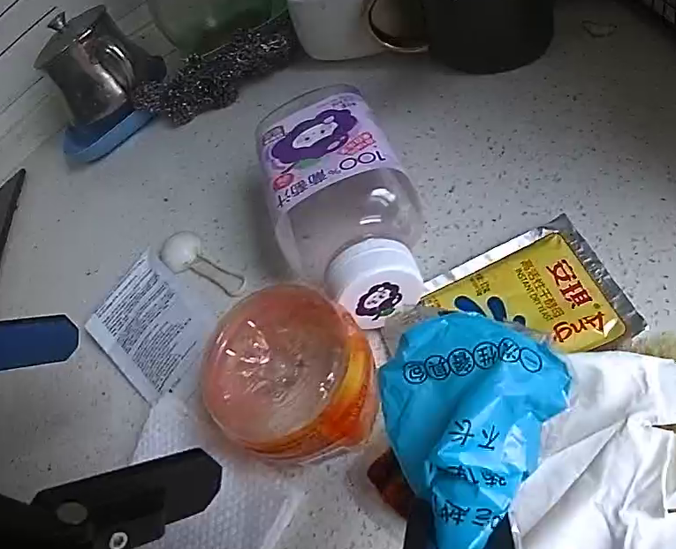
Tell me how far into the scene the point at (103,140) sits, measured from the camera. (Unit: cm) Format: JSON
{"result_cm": 42.3}
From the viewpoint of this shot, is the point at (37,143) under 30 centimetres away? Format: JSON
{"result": false}
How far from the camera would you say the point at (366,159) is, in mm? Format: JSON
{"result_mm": 224}
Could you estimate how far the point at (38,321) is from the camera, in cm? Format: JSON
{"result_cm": 16.6}
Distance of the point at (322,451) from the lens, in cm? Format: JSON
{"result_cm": 18.5}
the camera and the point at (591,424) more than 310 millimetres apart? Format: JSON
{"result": false}
